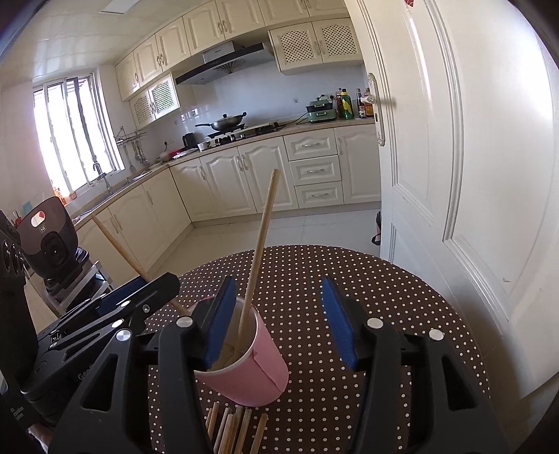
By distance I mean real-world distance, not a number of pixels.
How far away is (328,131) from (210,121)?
1.353m

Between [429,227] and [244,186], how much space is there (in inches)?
64.98

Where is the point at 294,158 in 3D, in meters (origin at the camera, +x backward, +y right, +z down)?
(-1.662, 0.119, -0.558)

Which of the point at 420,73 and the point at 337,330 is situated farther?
the point at 420,73

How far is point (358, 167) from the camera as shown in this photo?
1.584 m

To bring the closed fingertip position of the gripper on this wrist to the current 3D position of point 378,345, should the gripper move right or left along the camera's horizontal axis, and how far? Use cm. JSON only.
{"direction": "right", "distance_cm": 3.4}

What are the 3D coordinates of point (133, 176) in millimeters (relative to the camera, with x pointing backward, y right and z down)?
(-1994, -1645, -590)

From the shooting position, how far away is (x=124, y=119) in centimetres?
179.4

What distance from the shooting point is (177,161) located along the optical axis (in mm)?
1863

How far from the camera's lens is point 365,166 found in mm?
1564

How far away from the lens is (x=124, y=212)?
4.529 feet

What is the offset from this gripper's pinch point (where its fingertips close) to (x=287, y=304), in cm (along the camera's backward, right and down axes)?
(-16.4, 1.0, 7.1)

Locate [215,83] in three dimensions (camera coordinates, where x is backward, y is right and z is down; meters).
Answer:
(-1.848, -0.676, -1.541)

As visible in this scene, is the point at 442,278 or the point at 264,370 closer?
the point at 264,370

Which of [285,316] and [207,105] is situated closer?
[285,316]

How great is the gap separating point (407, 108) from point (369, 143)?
3.848ft

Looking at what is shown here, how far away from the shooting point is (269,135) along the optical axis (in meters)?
1.588

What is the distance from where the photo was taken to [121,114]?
5.720 ft

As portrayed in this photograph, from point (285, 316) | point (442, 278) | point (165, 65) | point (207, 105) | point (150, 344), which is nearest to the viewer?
point (150, 344)

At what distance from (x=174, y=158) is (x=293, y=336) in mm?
2255

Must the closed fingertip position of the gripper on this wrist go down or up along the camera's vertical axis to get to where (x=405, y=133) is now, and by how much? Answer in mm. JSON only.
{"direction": "up", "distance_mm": 286}

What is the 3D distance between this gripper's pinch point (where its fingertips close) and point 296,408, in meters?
0.153

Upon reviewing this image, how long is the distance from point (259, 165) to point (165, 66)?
146.3 centimetres

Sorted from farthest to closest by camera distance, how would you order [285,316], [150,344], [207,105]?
[207,105], [285,316], [150,344]

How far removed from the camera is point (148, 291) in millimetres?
119

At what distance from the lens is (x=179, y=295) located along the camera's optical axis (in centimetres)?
35.5

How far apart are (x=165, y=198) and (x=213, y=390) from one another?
6.594 feet
